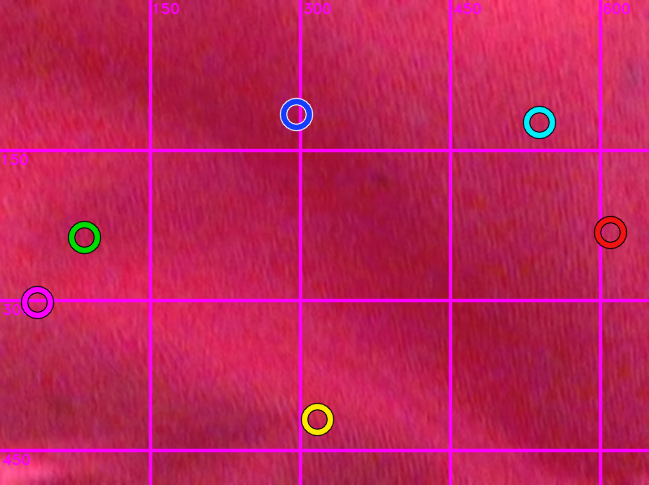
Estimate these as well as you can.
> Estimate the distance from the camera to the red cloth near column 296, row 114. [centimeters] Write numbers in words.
Nine centimetres
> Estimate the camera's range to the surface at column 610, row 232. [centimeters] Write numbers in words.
Nine centimetres
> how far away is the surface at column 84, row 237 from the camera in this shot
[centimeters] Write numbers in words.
Nine centimetres
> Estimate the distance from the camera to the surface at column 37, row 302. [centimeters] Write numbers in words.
Nine centimetres
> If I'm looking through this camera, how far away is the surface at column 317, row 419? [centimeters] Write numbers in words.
Nine centimetres
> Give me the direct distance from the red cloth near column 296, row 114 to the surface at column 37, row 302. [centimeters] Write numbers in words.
Four centimetres
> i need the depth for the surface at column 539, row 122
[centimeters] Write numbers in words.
Nine centimetres
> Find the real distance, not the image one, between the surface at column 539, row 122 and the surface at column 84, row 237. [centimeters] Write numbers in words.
Six centimetres
